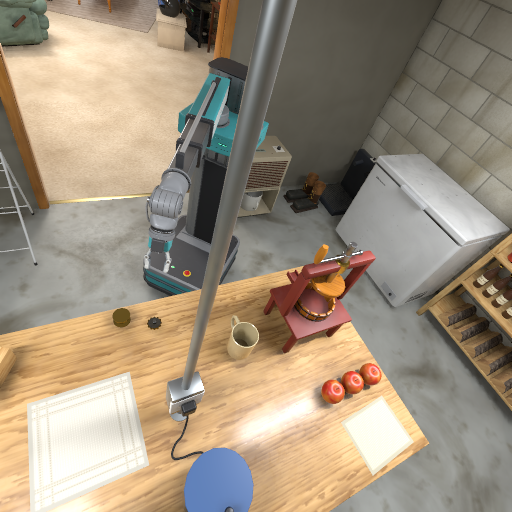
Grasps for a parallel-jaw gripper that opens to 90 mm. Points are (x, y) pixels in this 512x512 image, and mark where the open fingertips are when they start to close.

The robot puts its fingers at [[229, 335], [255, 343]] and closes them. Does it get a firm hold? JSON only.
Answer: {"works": false, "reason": "blocked"}

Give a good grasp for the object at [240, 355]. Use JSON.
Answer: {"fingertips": [[227, 338], [250, 354]]}

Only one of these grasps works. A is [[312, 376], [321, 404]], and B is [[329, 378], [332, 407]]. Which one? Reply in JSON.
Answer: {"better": "B", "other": "misses"}

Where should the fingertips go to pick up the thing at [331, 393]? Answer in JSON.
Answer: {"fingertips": [[323, 380], [341, 405]]}

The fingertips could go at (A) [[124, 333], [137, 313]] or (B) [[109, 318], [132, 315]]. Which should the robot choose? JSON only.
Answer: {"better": "B", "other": "slips"}

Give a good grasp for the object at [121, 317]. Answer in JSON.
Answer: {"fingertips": [[109, 321], [133, 317]]}

